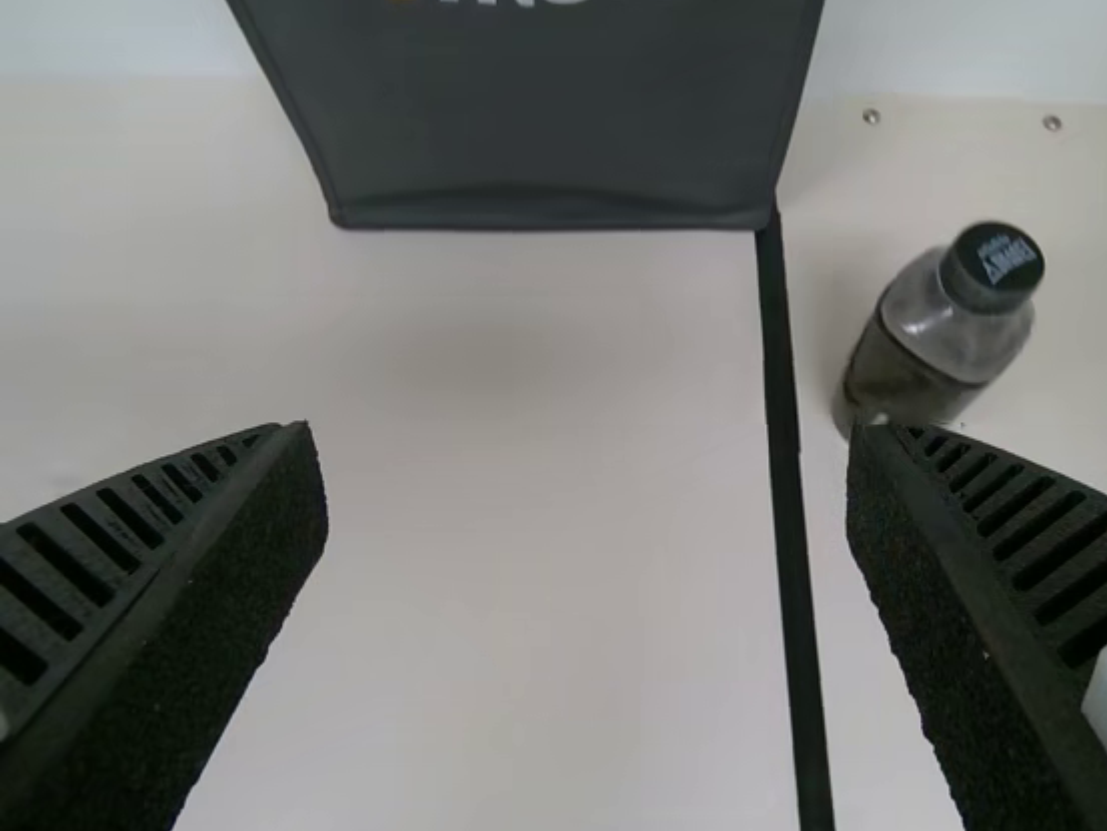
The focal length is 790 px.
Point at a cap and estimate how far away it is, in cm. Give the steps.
Pixel: (993, 263)
Opposite edges: (963, 307), (1020, 230)
Size in pixels = √((1020 - 963)² + (307 - 230)²) = 96 px
Real size ≈ 4.2 cm
Depth = focal length · real size / size in pixels = 790 · 4.2 / 96 = 34.6 cm
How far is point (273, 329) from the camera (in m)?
0.491
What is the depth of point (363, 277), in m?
0.510
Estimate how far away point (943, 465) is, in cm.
10.3
